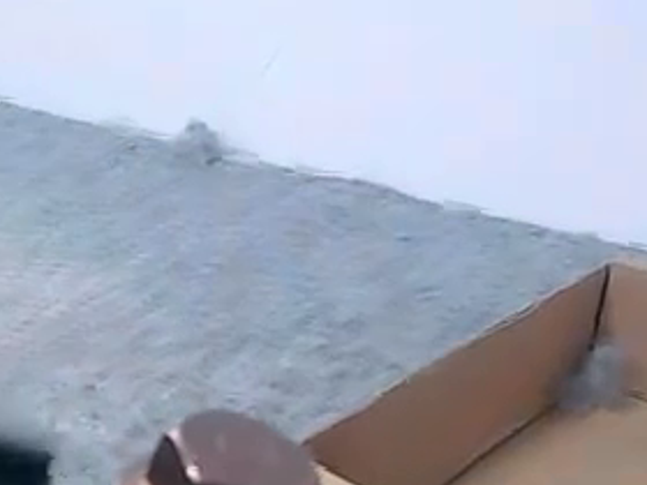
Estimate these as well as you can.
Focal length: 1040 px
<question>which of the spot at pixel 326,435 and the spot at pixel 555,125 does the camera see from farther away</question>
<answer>spot at pixel 555,125</answer>
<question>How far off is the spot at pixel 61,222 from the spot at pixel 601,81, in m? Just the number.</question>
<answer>0.243</answer>
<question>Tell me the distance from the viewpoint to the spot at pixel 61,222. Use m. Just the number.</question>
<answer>0.462</answer>
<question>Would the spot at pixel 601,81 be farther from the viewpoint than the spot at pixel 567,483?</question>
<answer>Yes.</answer>
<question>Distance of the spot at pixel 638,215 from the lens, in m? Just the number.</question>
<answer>0.470</answer>
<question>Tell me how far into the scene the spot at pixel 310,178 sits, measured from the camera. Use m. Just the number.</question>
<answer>0.540</answer>
